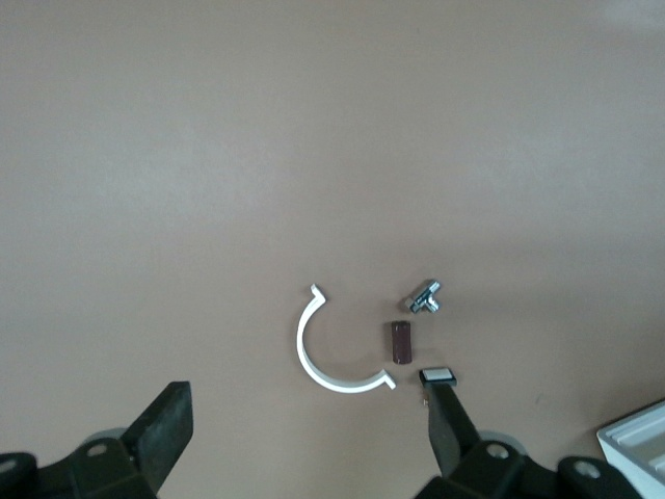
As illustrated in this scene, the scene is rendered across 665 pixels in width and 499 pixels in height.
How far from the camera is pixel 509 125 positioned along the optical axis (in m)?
0.60

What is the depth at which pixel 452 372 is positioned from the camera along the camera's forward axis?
0.63 meters

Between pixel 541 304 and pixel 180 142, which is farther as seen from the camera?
pixel 541 304

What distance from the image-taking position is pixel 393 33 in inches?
22.79

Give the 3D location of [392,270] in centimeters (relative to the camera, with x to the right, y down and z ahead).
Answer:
(8.6, 2.6, 61.7)

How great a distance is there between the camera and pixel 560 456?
2.187 feet

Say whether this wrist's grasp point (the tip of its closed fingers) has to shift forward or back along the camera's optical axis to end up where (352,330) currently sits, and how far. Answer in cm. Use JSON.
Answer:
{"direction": "forward", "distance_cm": 46.1}

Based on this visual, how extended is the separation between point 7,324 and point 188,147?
0.38m

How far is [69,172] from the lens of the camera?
580 millimetres

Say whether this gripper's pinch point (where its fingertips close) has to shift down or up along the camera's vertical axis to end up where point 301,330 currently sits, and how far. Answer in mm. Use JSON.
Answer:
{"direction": "down", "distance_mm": 51}

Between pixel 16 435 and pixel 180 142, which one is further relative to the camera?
pixel 16 435

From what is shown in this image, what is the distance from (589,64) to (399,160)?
12.54 inches

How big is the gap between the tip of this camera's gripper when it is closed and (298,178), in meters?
0.47

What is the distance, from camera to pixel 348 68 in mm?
581

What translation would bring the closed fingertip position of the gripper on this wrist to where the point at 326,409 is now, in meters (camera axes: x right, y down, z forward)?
(-0.004, 0.184, 0.474)

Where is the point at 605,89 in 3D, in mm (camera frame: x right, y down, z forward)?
(406, -247, 601)

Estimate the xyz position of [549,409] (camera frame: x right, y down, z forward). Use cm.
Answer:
(35.0, 25.5, 65.6)

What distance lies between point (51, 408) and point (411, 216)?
0.63 metres

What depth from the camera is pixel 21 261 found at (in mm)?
591

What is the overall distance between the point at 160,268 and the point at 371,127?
37.8 centimetres

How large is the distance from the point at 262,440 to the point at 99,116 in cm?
54.6

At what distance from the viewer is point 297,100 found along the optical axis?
1.913ft

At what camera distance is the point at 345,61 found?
580 millimetres

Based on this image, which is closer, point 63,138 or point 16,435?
point 63,138

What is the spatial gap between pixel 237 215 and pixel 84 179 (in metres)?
0.23
